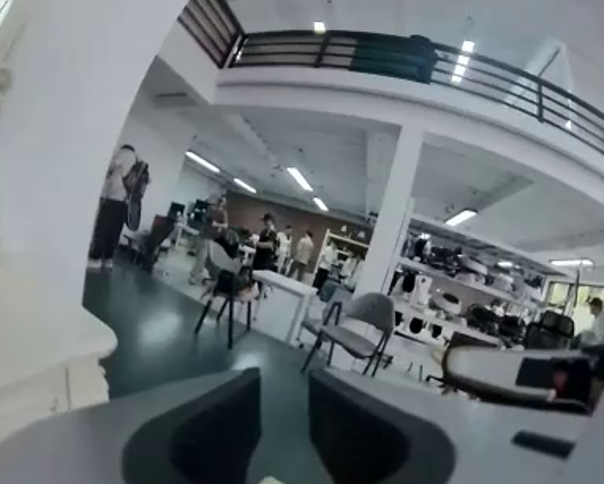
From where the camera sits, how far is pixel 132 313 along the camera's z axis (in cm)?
168.3

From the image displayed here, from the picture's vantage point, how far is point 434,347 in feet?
7.347

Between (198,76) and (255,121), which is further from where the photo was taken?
(255,121)

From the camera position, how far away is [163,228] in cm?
304.2

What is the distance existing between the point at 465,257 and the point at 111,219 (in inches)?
140.27

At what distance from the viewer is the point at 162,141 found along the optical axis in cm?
317.0

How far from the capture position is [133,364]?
3.749ft

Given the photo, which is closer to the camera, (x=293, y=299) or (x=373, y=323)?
(x=373, y=323)

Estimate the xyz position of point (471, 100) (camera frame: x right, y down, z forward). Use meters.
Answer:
(1.512, -1.258, 1.713)

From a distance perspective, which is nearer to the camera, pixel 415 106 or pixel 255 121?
pixel 415 106

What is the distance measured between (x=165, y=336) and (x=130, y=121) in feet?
9.318

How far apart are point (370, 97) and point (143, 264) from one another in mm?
3437

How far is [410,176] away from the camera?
1.903 m

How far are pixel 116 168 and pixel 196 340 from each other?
205.4 cm

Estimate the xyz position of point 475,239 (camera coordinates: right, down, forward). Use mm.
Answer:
(1493, -30, 1826)

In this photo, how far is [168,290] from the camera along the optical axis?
2478mm

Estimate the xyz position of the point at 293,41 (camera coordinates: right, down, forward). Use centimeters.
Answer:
(-7.4, -238.3, 237.5)

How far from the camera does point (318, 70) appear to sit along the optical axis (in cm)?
206.9

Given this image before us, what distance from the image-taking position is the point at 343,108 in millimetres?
2064

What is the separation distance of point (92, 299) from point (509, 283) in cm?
363.0

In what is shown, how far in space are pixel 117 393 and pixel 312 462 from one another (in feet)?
3.394

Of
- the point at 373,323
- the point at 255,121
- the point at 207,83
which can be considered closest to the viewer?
the point at 373,323

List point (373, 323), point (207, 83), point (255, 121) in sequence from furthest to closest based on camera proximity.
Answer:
point (255, 121), point (207, 83), point (373, 323)
